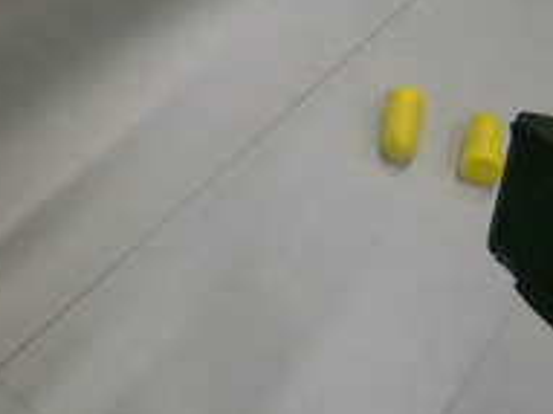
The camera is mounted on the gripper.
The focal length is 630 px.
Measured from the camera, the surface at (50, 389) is 0.154 meters away.
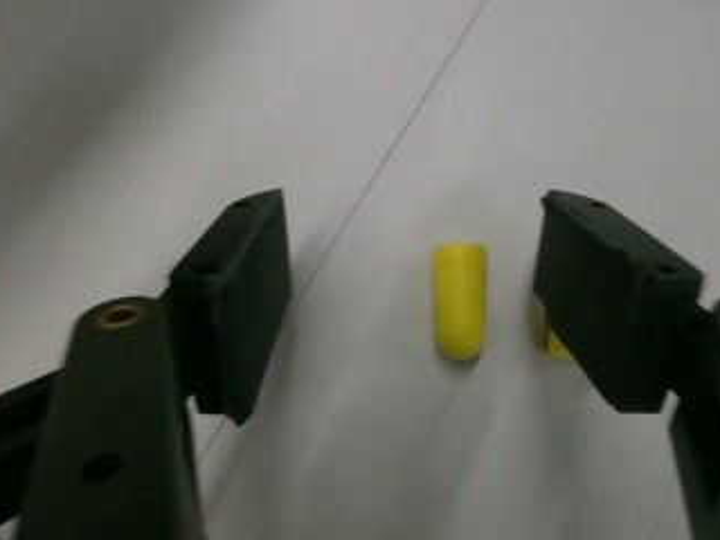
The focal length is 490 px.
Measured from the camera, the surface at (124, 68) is 0.132 meters away.
